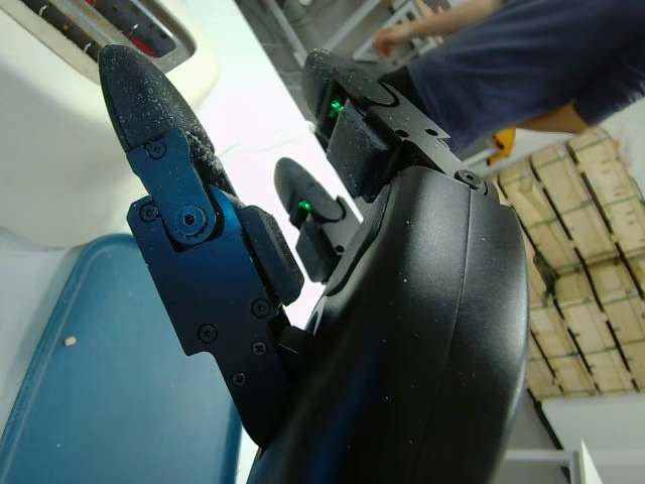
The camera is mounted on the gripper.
point [540, 425] depth - 253 cm
line length point [392, 131] to point [540, 425] - 351 cm
camera-nearest of point [538, 240] and point [56, 131] - point [56, 131]
viewer distance to point [124, 73] - 7 cm
point [617, 445] distance from viewpoint - 225 cm
more distant: point [252, 374] or point [392, 131] - point [392, 131]
Euclidean point [538, 240]–point [124, 73] - 300 cm
